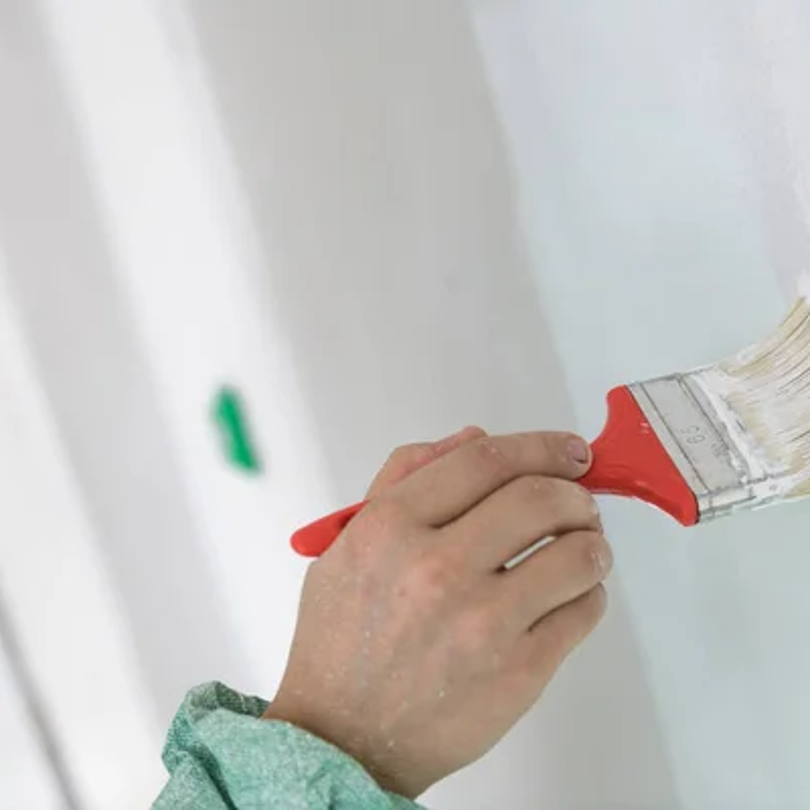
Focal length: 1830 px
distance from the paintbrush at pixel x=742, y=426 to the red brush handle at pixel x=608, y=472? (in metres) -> Around 0.060 m.
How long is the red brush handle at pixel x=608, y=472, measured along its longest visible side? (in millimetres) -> 145 mm end to end.
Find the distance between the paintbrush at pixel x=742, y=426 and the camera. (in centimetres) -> 71.0 cm or so.
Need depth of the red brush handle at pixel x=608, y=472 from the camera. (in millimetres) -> The camera is 690 mm from the red brush handle at pixel x=608, y=472.
